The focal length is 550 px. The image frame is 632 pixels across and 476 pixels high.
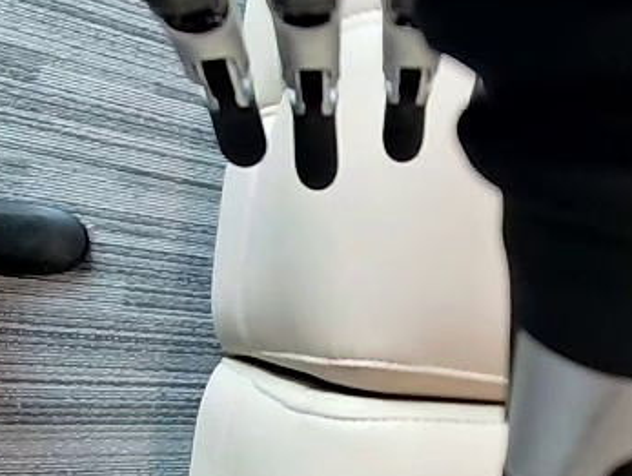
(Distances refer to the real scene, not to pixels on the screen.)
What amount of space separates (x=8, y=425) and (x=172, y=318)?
7.08 inches

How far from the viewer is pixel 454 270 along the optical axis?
0.26m

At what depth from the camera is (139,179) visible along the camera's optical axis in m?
0.64

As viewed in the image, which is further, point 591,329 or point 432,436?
point 432,436

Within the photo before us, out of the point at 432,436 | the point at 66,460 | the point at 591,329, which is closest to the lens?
the point at 591,329

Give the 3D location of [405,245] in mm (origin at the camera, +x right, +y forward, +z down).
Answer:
(45, 270, 3)

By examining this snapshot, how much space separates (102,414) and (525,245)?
61.1 cm

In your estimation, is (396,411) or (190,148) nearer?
(396,411)

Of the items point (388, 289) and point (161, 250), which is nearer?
point (388, 289)

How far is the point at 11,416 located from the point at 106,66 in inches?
14.63

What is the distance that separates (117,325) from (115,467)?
0.484ft

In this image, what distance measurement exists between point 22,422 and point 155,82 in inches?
14.94

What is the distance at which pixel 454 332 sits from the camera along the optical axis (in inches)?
10.13

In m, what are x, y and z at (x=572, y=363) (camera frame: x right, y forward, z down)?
(0.031, 0.064, 0.015)

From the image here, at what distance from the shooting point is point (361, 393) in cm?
28.5

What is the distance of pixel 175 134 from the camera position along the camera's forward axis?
25.77 inches

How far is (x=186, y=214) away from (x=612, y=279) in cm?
61.5

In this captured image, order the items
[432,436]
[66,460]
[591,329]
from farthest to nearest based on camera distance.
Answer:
[66,460], [432,436], [591,329]

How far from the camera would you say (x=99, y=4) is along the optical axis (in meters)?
0.65

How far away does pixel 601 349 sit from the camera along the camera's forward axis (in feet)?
0.20

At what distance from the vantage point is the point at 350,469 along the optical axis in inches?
10.55

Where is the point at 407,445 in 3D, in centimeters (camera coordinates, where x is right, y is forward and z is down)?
(4.4, 25.8, 10.0)

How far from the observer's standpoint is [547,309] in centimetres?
6.5
